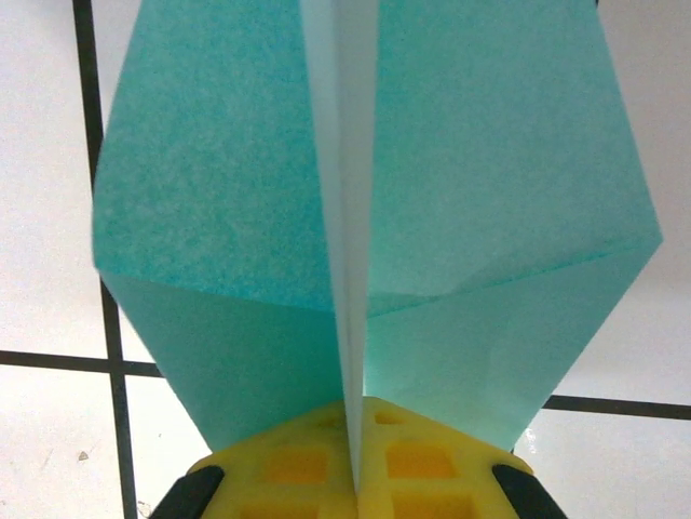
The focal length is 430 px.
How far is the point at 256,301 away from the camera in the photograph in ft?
0.30

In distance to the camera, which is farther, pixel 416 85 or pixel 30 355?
pixel 30 355

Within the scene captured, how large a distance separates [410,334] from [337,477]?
37 mm

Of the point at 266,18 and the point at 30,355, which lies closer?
the point at 266,18

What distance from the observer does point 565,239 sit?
0.09m

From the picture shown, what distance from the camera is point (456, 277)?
87 millimetres

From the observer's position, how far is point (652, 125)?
86mm

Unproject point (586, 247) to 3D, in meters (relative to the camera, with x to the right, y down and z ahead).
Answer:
(0.049, -0.003, 0.086)

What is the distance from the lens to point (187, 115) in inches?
3.48

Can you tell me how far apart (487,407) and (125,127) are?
101 millimetres

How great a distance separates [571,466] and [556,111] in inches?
3.44

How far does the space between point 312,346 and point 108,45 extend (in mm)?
76

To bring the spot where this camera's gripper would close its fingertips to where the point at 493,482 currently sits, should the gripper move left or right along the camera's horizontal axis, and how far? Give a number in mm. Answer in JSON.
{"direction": "right", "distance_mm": 19}

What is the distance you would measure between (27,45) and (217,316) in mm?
69

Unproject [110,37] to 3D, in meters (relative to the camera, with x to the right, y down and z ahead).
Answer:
(-0.048, -0.047, 0.087)

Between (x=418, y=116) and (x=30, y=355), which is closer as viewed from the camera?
(x=418, y=116)

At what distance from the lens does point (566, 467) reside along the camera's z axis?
10.9 centimetres

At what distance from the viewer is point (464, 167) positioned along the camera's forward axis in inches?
3.31

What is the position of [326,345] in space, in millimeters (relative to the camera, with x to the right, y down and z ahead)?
(-4, 17, 92)

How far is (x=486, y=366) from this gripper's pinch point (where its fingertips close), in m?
0.03

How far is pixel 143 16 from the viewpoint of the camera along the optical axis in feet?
0.28

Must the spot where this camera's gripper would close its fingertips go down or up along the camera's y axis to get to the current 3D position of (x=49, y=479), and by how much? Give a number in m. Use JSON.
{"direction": "down", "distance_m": 0.026}

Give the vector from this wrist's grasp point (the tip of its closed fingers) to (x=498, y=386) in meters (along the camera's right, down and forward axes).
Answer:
(0.033, -0.006, 0.004)

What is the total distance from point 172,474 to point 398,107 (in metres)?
0.11

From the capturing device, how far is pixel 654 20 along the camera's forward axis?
8.1 centimetres
